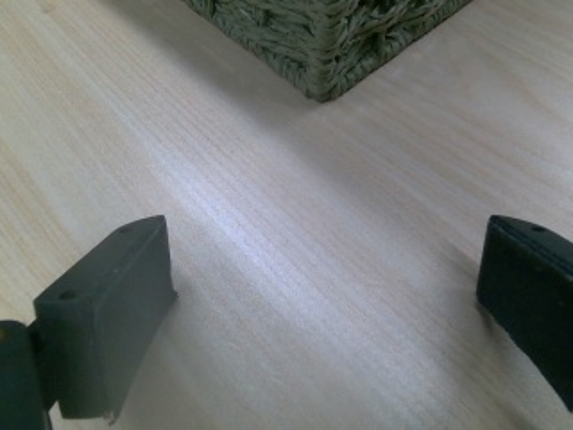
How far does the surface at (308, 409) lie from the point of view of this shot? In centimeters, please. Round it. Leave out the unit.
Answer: 9
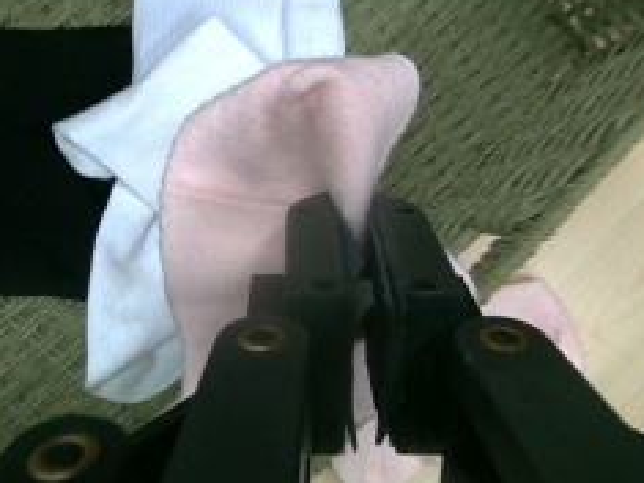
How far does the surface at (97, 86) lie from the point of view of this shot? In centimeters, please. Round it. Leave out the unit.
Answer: 26
